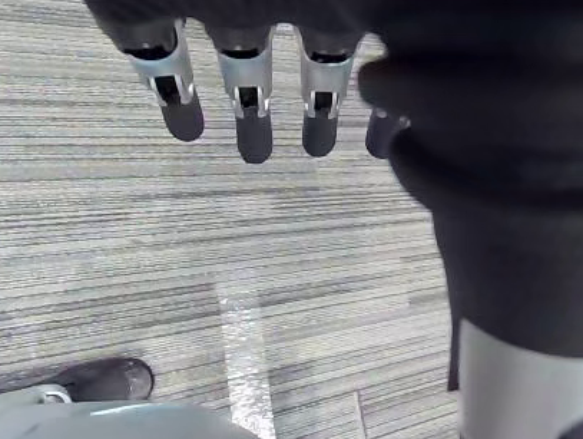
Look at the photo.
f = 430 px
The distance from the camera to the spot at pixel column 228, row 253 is 60.2 cm.
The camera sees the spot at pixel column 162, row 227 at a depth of 61.5 cm.
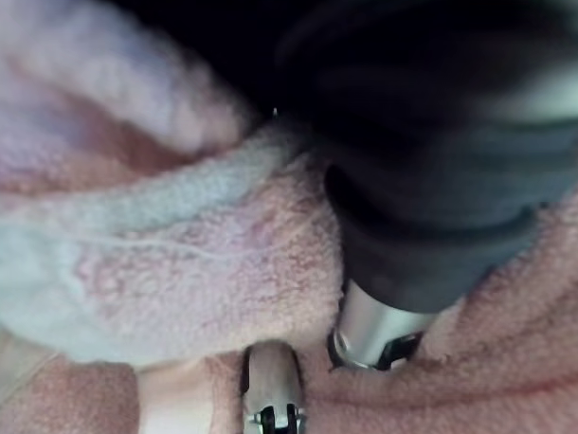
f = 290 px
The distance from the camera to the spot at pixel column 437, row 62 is 6.3 cm.
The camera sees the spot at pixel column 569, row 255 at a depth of 7.2 cm.
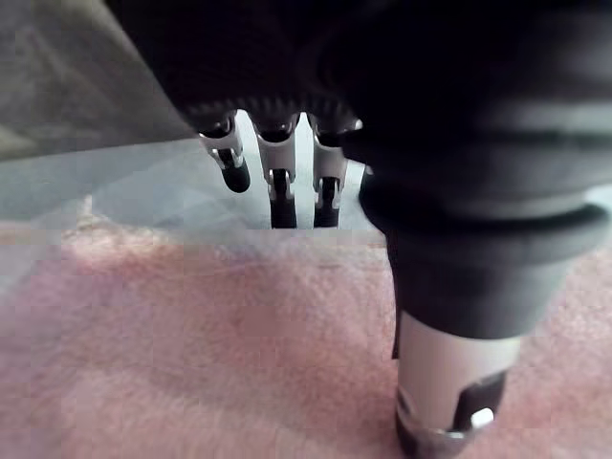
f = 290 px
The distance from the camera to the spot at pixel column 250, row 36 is 7.3 cm.
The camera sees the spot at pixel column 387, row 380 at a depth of 10.9 cm.
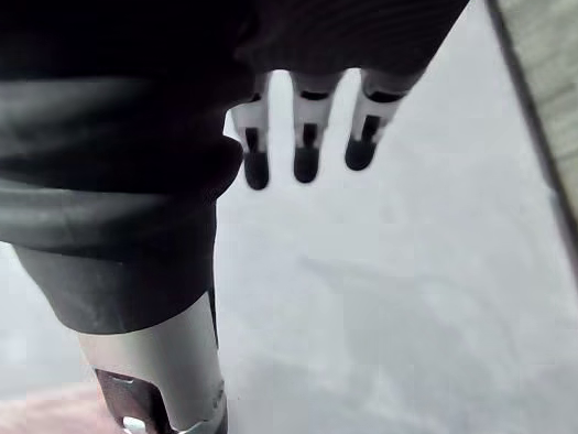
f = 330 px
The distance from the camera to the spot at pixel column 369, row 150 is 14.2 cm.
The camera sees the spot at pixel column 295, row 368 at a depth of 26.5 cm.
